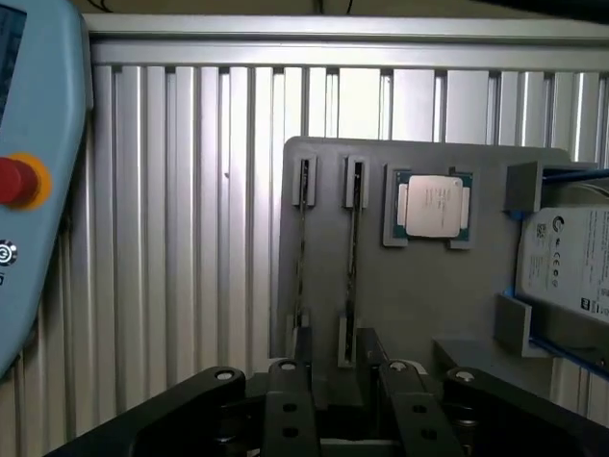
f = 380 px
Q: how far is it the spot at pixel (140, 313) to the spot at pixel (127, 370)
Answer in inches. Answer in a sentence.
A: The estimated distance from the spot at pixel (127, 370) to the spot at pixel (140, 313) is 1.9 in.
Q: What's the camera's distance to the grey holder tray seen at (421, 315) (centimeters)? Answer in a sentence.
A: From the lens, the grey holder tray seen at (421, 315) is about 27.8 cm away.
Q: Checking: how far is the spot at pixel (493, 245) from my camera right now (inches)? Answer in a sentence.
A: The estimated depth of the spot at pixel (493, 245) from the camera is 10.8 in.
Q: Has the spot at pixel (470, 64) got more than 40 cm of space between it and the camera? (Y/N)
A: N
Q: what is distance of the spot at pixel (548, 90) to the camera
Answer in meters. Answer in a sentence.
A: From the viewpoint of this photo, the spot at pixel (548, 90) is 0.281 m away.
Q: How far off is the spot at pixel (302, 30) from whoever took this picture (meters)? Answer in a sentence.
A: Seen from the camera, the spot at pixel (302, 30) lies at a depth of 0.277 m.
